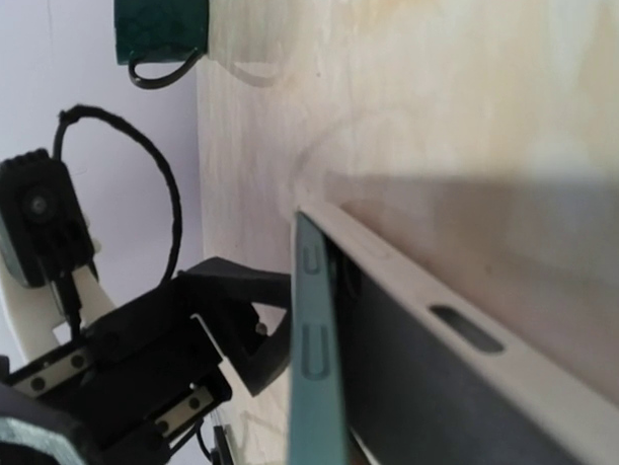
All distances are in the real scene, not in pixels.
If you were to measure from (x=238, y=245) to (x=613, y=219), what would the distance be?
1.030 ft

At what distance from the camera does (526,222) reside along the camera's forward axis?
0.082 meters

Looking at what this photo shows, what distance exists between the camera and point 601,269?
0.067m

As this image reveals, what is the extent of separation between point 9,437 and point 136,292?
0.541 metres

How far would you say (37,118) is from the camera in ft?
1.898

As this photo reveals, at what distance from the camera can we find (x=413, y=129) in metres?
0.116

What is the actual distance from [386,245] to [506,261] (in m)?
0.040

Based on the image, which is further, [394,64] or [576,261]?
[394,64]

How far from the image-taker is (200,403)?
0.239m

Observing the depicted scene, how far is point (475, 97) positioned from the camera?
0.093 meters

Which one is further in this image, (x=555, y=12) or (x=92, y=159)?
(x=92, y=159)

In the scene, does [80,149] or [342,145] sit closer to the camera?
[342,145]

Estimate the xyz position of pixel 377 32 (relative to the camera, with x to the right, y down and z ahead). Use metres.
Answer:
(0.018, -0.052, 0.130)

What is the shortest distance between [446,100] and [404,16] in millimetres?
27

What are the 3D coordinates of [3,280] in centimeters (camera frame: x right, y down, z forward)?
(-13.2, 2.1, 20.3)

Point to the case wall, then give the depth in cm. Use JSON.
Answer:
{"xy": [465, 303], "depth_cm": 9.4}

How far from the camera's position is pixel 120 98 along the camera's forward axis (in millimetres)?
604

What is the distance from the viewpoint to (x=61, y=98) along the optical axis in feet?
1.911
